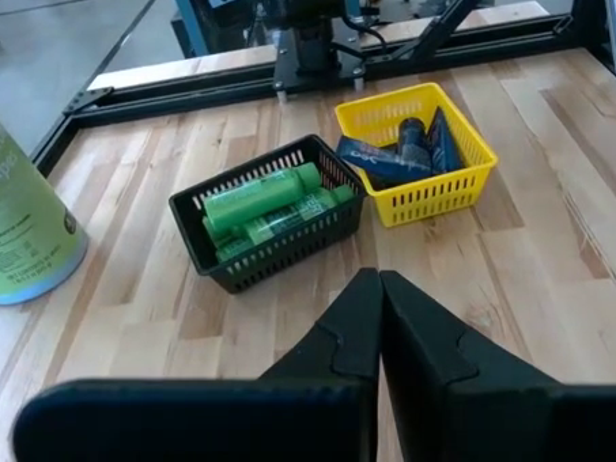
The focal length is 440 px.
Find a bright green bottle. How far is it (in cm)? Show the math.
Pixel: (265, 194)
Endpoints: (208, 218), (320, 176)
Size in pixels = sqrt((320 - 208)^2 + (218 - 176)^2) = 120 px
Physical size: about 9.8 cm
Depth = focal length * physical size / size in pixels = 440 * 9.8 / 120 = 35.9 cm
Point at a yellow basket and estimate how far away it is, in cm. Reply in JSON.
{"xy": [371, 116], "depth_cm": 47.9}
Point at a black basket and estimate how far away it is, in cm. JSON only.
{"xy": [302, 239], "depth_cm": 37.3}
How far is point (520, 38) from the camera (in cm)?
59.3
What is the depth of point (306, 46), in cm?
58.6
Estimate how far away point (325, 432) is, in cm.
3.5
